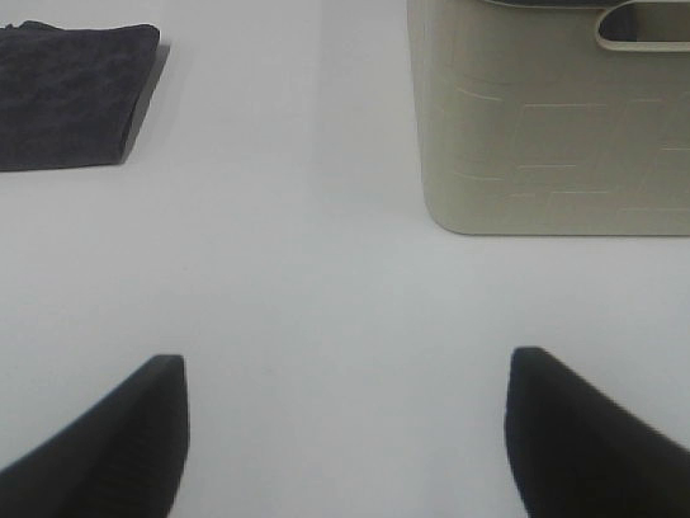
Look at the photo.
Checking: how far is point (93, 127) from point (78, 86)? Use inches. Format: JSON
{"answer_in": 2.1}
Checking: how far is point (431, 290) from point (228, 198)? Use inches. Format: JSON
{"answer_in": 6.7}
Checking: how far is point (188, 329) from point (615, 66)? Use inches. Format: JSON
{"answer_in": 11.7}
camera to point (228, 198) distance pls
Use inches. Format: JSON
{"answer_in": 19.0}
